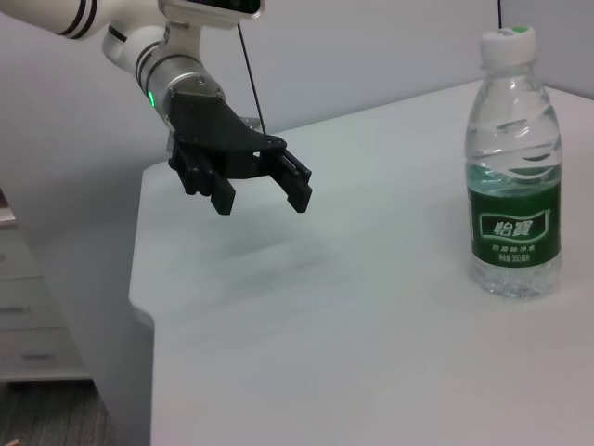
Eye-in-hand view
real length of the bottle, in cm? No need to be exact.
18
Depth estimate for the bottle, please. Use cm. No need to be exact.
35
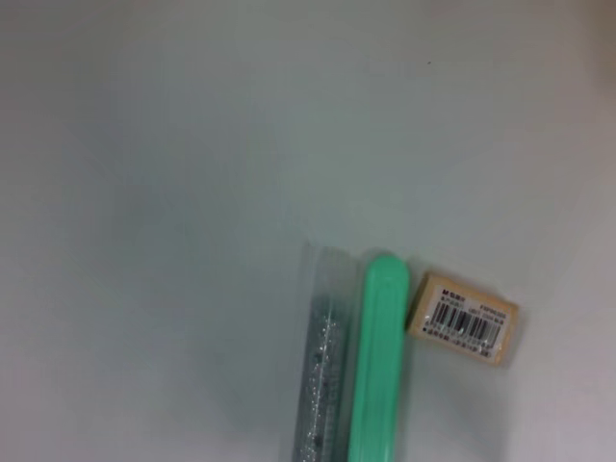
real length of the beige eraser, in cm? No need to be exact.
3
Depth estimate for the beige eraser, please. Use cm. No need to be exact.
19
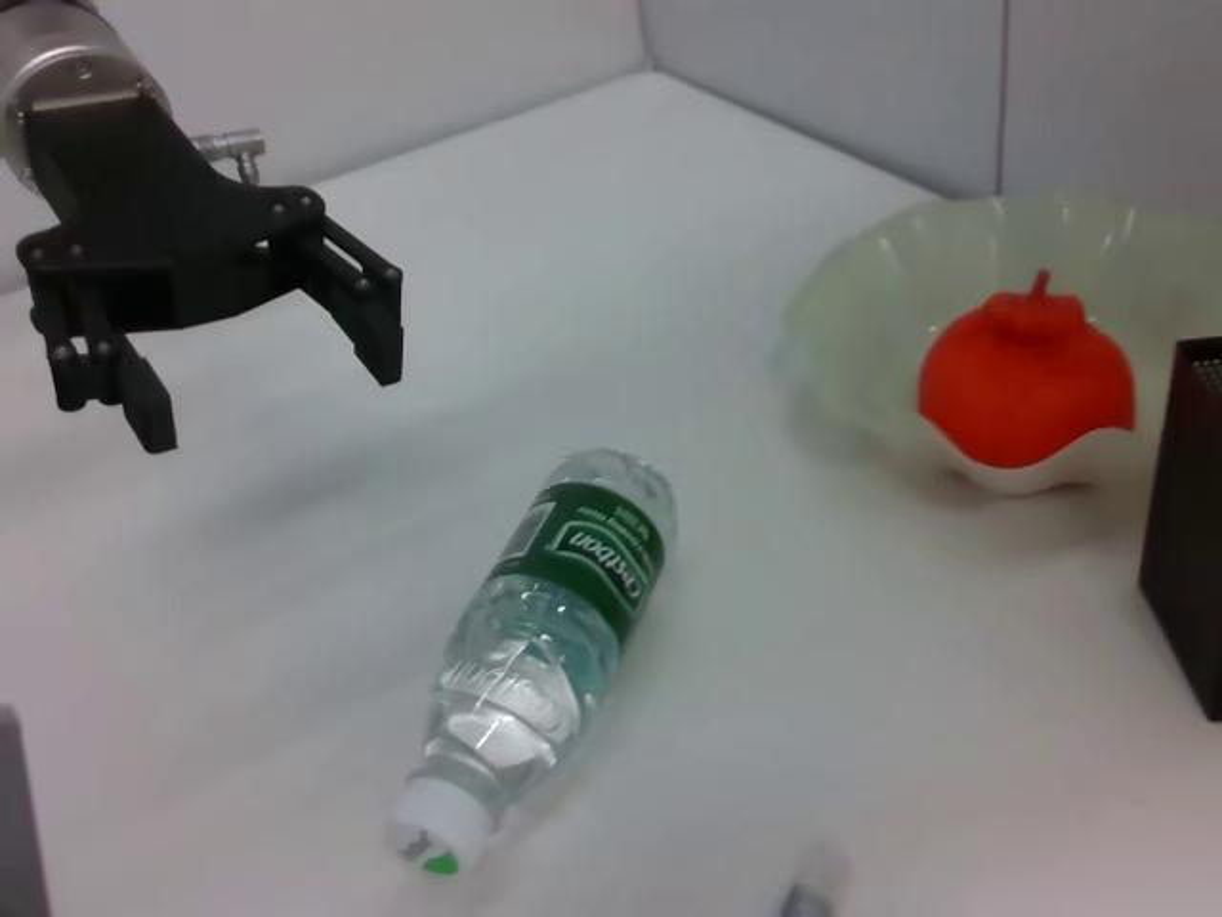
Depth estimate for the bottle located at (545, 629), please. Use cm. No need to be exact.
40
